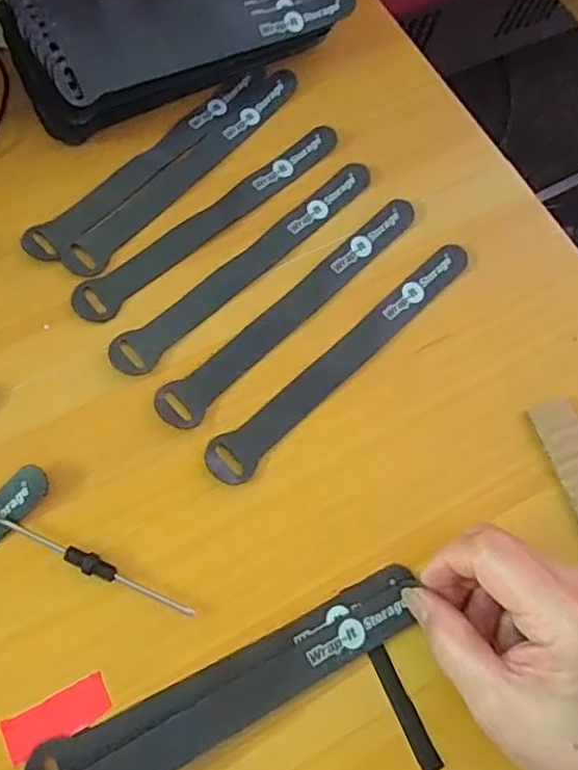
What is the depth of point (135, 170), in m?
0.38
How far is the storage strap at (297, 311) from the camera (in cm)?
35.0
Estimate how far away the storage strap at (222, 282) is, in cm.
36.1
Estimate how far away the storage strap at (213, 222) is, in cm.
37.4
